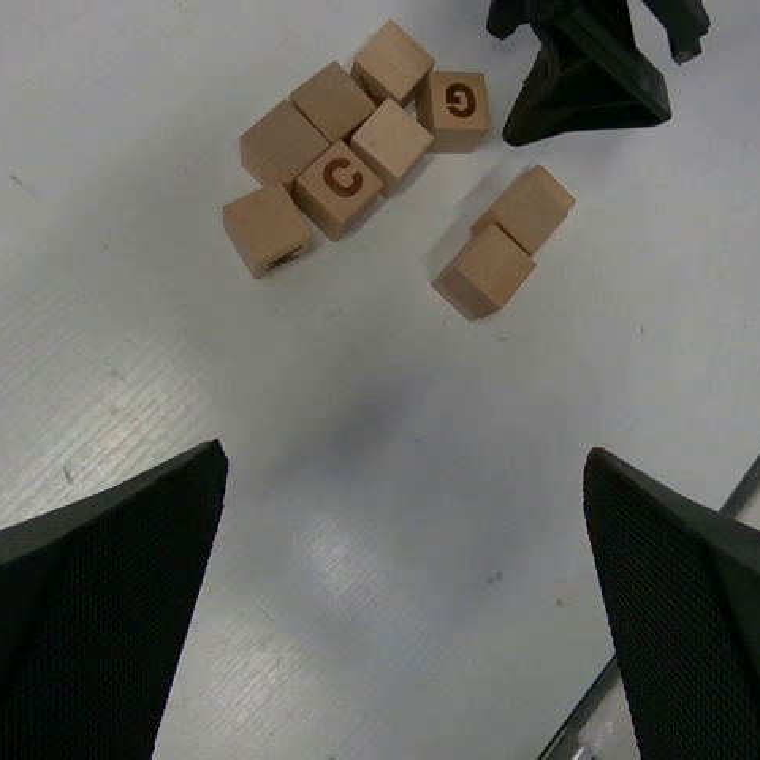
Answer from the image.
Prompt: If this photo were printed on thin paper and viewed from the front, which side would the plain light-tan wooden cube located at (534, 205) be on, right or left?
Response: right

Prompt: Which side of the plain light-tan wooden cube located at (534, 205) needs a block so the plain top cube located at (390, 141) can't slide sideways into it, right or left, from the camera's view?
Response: left

